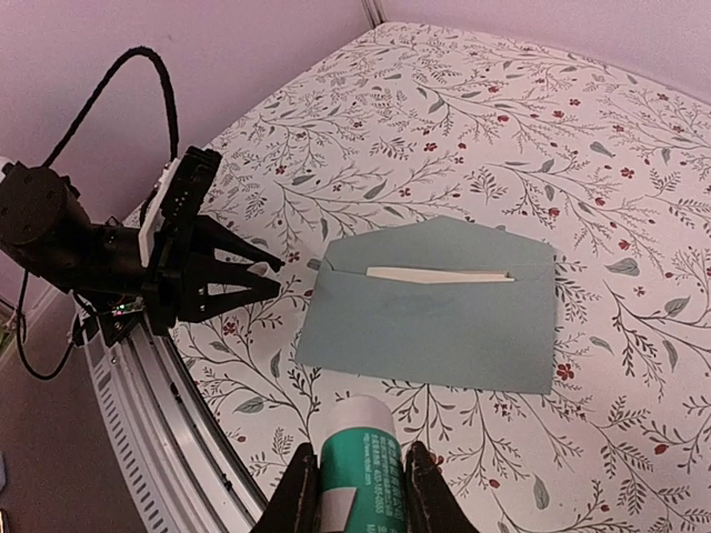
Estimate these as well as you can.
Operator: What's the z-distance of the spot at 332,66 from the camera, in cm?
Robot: 66.9 cm from the camera.
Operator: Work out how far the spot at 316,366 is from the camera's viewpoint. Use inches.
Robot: Its depth is about 12.7 in.
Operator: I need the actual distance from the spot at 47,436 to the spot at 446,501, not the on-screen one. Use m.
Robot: 0.585 m or so.
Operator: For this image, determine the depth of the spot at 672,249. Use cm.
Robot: Roughly 26.9 cm from the viewpoint.
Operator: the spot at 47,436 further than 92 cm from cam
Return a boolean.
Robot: false
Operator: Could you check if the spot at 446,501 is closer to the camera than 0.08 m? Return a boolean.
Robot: true
